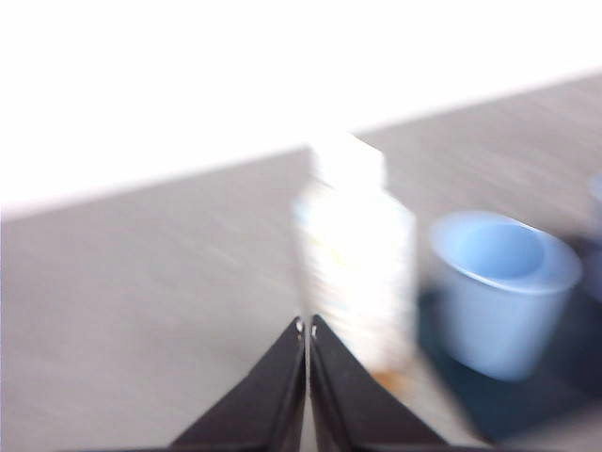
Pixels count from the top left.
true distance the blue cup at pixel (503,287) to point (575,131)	53.0 cm.
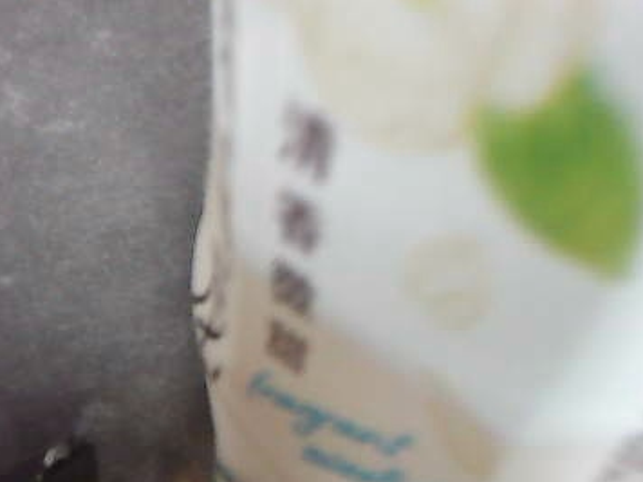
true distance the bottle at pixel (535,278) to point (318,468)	3.4 cm.
